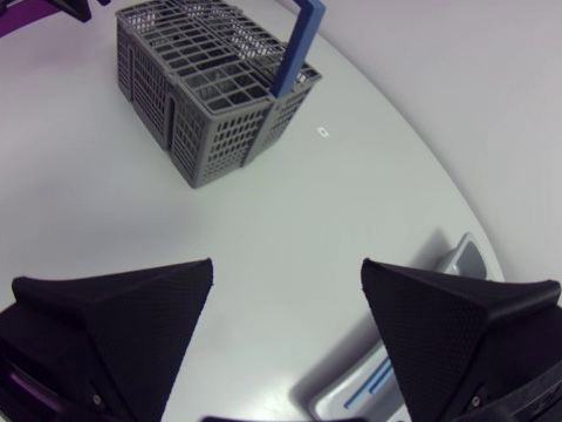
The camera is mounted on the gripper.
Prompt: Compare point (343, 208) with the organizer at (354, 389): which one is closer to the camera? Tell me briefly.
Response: Going with the organizer at (354, 389).

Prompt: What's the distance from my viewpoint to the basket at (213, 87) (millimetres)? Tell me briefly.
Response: 196 millimeters from the camera.

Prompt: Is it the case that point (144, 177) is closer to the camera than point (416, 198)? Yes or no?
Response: yes

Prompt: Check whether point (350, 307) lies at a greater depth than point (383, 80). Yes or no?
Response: no

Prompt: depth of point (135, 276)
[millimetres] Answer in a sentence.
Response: It's roughly 66 millimeters from the lens.

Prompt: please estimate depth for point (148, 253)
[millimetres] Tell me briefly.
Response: Approximately 234 millimeters.

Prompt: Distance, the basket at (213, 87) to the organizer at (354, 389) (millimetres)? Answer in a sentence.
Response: They're about 336 millimeters apart.

